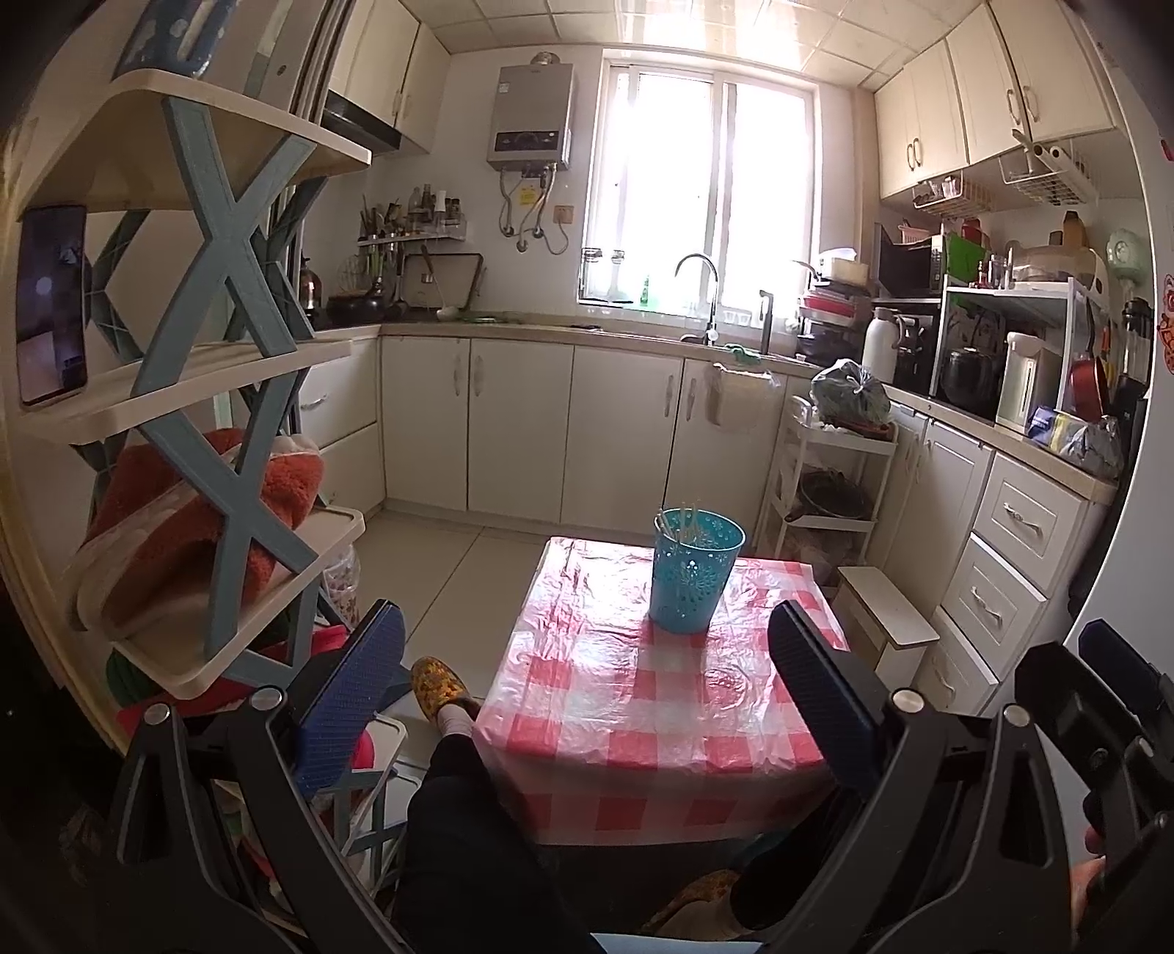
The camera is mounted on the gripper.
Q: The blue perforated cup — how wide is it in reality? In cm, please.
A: 11.1 centimeters
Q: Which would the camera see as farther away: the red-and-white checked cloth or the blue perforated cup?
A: the blue perforated cup
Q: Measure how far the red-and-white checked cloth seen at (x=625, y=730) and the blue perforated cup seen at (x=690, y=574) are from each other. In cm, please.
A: 23.4 centimeters
